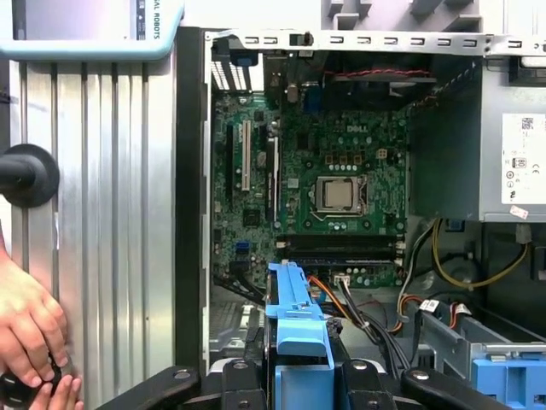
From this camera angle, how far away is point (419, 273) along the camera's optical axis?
0.438 meters

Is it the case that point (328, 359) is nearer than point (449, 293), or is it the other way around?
point (328, 359)

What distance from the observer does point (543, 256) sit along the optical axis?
29.5cm

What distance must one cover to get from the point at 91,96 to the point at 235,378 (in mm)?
450

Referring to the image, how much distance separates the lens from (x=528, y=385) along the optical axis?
0.922 ft

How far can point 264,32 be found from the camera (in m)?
0.269

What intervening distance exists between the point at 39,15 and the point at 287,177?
36.2cm

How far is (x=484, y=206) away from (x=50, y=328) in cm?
49.5

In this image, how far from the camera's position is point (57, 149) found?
44.1 centimetres

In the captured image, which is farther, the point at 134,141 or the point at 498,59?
the point at 134,141

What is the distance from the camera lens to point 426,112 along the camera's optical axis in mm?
396

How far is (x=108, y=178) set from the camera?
1.452ft

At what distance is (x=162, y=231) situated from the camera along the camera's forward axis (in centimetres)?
44.6

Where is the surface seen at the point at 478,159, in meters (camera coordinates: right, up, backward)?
(0.180, 0.044, -0.292)

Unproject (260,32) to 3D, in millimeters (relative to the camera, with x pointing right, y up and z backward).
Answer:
(-9, 142, -269)

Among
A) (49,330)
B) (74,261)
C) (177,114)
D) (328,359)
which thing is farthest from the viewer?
(74,261)

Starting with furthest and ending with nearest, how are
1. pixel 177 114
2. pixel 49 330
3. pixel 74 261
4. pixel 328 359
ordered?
pixel 74 261
pixel 49 330
pixel 177 114
pixel 328 359

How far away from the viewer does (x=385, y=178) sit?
0.429 m

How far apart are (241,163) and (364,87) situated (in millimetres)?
172

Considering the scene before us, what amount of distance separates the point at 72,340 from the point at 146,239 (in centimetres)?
17.0

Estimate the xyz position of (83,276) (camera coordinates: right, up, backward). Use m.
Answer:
(-0.251, -0.089, -0.447)

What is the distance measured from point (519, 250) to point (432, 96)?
0.647 feet
